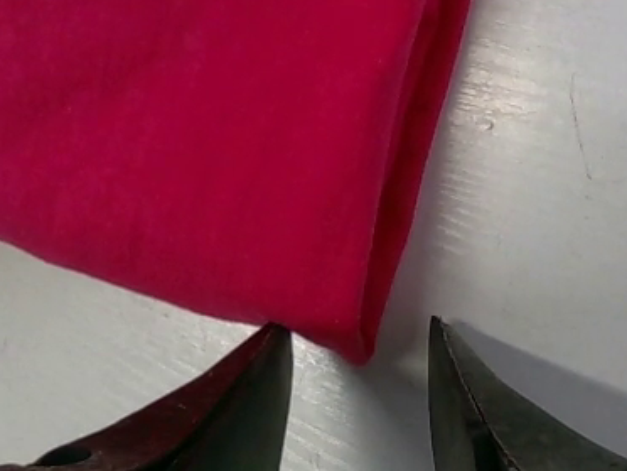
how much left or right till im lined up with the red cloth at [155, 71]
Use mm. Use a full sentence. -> The TCP must translate sideways to align with the red cloth, by 49mm to the left.
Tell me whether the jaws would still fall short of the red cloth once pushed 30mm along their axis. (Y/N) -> Y.
